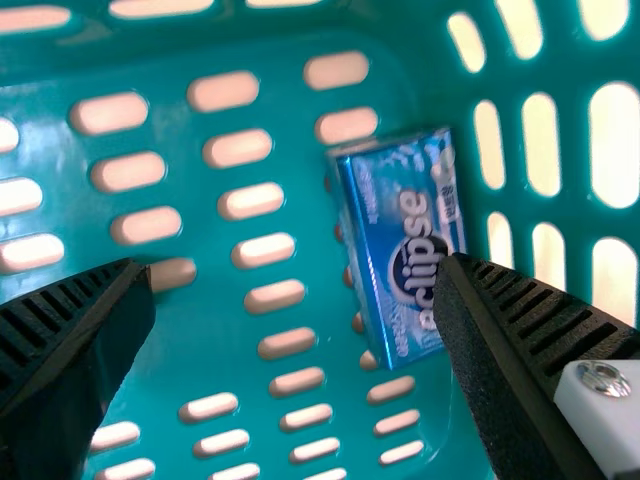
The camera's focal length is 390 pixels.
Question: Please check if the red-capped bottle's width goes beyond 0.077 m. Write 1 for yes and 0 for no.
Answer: can't see any red-capped bottle

